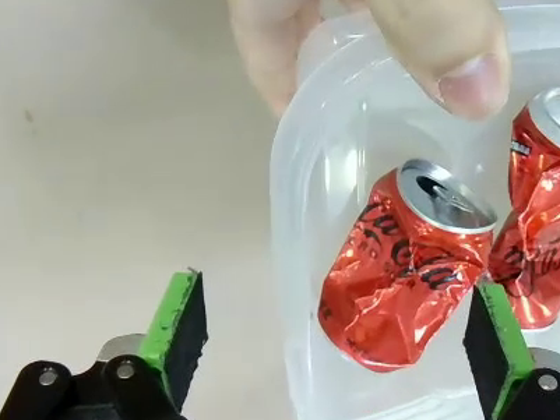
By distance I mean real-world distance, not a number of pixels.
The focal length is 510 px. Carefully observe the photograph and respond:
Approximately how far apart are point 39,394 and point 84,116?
29.8 cm

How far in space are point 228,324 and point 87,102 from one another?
235mm

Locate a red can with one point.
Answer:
(400, 274)

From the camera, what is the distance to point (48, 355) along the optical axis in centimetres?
45.0

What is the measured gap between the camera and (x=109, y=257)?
410 millimetres

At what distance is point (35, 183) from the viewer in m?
0.371

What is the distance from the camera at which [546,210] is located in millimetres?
195

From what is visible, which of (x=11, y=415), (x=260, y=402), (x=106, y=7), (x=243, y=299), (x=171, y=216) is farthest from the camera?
(x=260, y=402)

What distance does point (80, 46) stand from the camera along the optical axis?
0.331m

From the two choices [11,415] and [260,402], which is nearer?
[11,415]

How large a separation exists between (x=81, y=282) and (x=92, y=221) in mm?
63

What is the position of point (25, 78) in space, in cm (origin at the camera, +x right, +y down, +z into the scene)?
(-18.9, -9.3, 33.4)

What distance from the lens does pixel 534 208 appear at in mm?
196

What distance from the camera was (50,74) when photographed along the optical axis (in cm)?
33.6

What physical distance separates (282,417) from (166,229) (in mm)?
270

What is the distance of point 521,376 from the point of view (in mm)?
98

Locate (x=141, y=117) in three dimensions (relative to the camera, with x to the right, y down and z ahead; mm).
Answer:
(-103, -67, 362)

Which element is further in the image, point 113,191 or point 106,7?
point 113,191
